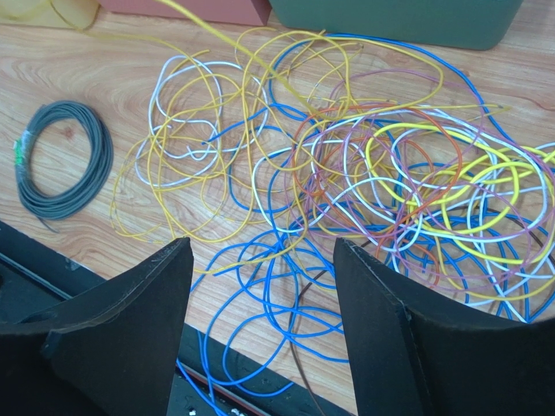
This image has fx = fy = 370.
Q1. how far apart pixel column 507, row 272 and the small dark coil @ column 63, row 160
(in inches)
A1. 15.9 in.

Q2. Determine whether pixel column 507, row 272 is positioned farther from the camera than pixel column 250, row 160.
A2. Nope.

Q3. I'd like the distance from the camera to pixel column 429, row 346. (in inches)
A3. 2.5 in.

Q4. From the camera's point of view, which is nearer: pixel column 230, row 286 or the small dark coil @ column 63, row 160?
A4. Pixel column 230, row 286.

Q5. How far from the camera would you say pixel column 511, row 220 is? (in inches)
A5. 10.0 in.

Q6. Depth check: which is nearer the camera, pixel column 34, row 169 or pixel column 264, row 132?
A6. Pixel column 264, row 132.

